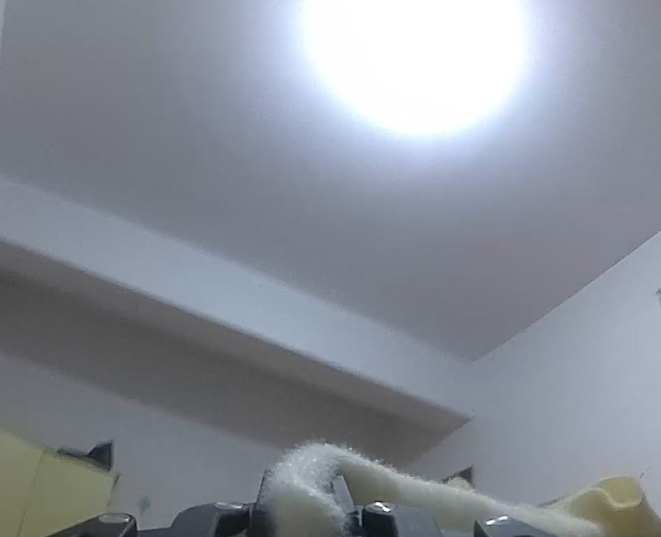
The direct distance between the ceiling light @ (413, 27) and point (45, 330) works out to two hundred sixty-one centimetres.
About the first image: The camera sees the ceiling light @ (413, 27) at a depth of one hundred eighty-three centimetres.
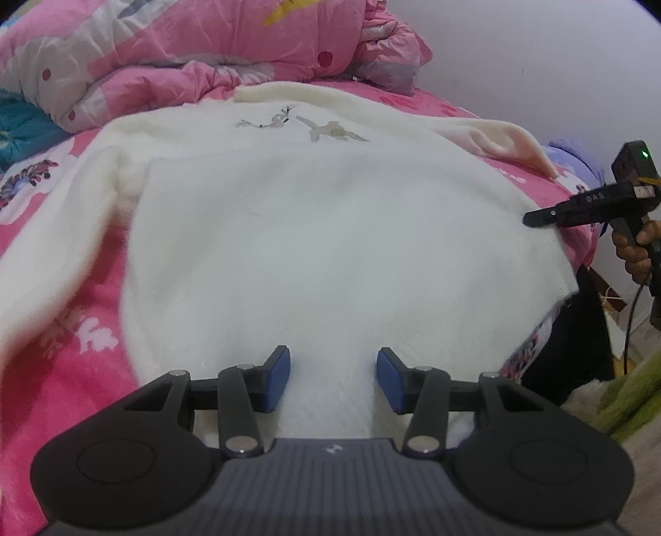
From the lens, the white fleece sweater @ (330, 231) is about twenty-three centimetres away.
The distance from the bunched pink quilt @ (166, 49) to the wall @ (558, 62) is one hundred fifty-one centimetres.
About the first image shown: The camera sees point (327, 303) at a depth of two hundred ninety-five centimetres.
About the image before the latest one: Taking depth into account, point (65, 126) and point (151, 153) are forty-six centimetres apart.
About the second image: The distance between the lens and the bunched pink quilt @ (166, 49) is thirty-nine centimetres.
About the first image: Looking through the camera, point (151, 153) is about two hundred thirty-seven centimetres away.
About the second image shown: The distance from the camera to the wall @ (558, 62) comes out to eighty-five centimetres.
